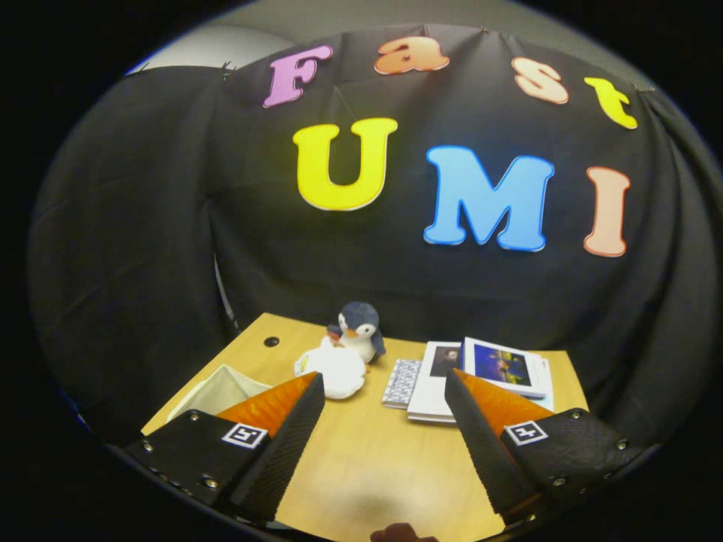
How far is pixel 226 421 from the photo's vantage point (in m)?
0.07

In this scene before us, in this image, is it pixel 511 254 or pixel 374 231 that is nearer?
pixel 511 254

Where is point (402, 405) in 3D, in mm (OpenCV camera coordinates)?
(86, 350, 478)

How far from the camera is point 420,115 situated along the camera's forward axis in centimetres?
54.1

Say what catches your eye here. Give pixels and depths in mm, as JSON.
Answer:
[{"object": "storage box", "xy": [216, 385], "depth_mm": 410}, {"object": "wooden table", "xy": [363, 452], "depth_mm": 386}]

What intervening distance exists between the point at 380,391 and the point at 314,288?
1.495 ft

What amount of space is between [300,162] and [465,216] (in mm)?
537

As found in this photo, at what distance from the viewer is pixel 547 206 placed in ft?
1.63

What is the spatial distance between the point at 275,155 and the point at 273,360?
773mm

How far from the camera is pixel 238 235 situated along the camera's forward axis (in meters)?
0.92

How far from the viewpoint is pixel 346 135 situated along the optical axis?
2.070 ft

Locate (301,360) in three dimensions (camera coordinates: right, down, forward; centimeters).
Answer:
(-15.4, 25.2, 56.7)

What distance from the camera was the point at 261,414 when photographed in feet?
0.30

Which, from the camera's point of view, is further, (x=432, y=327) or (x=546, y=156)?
(x=432, y=327)

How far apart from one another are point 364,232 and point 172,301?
33.99 inches

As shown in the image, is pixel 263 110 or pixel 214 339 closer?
pixel 263 110

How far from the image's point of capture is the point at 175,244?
0.81 metres

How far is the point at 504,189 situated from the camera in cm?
52.8
